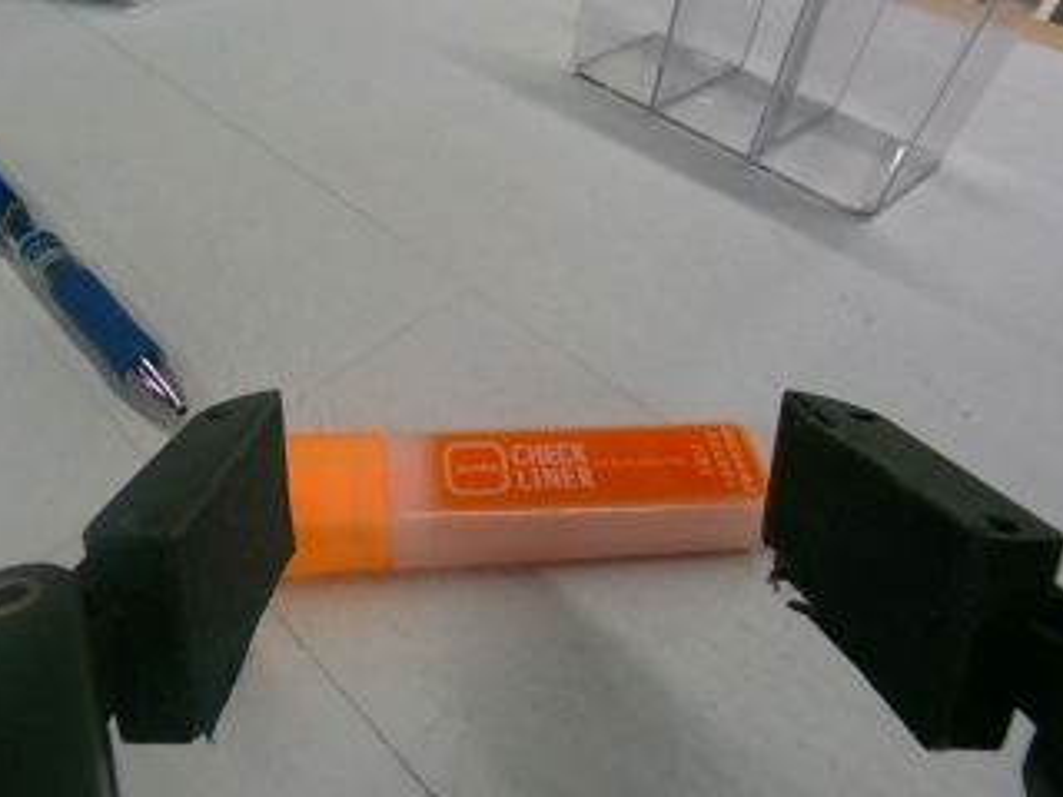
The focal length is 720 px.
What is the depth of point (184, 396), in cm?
16.8
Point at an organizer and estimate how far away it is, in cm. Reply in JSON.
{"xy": [828, 88], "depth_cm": 21.5}
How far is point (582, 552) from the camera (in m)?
0.14
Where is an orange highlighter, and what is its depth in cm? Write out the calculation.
Position in the image: (446, 499)
Endpoints: (525, 432), (528, 561)
Span in the image = sqrt((528 - 525)**2 + (561 - 432)**2) = 129 px
Actual span ~ 2.5 cm
Depth = focal length * actual span / span in the image = 720 * 2.5 / 129 = 14.0 cm
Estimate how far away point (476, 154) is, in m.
0.24
